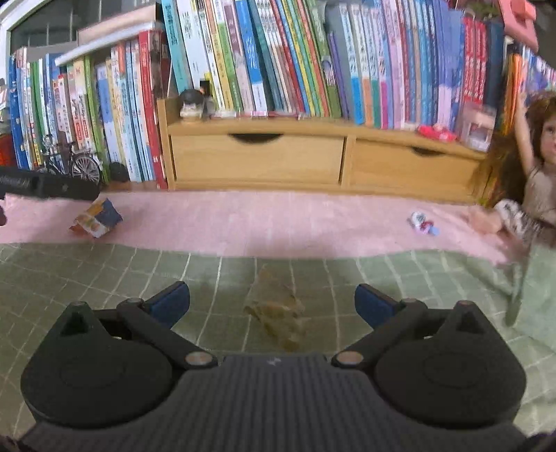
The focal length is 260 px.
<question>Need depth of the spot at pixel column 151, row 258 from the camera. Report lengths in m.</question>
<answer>0.219 m</answer>
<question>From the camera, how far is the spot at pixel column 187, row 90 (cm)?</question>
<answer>29.9 cm</answer>
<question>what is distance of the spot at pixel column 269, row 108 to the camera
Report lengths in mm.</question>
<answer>354 mm</answer>
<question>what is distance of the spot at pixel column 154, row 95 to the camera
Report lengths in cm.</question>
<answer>29.1 cm</answer>
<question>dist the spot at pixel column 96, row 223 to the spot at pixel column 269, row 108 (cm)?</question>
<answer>27.6 cm</answer>
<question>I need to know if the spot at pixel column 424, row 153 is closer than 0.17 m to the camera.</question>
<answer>nope</answer>
